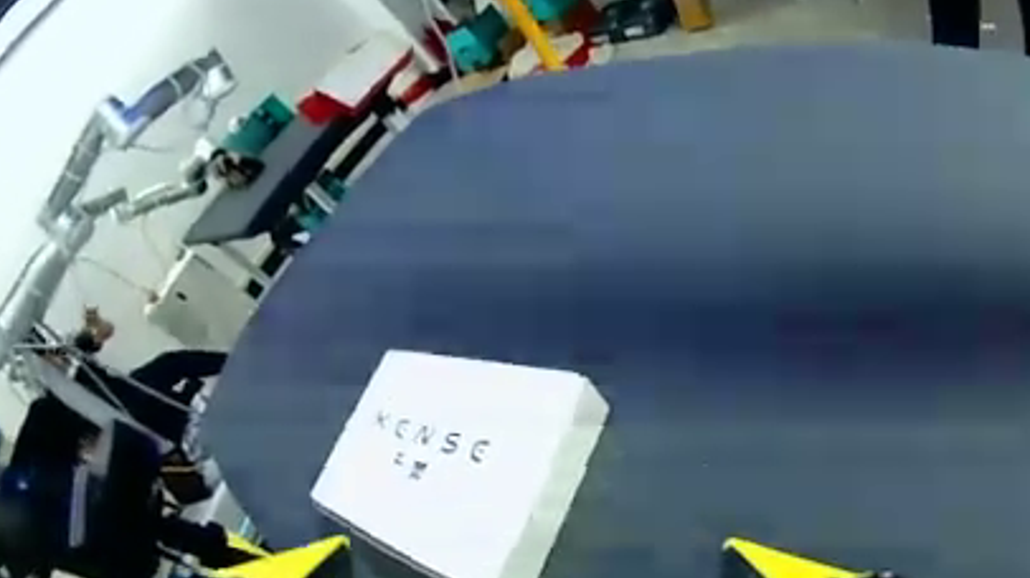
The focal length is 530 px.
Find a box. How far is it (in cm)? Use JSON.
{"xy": [460, 470], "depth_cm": 33.4}
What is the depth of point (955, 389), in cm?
22.4
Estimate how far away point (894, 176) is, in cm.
31.5
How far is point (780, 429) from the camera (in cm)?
27.6
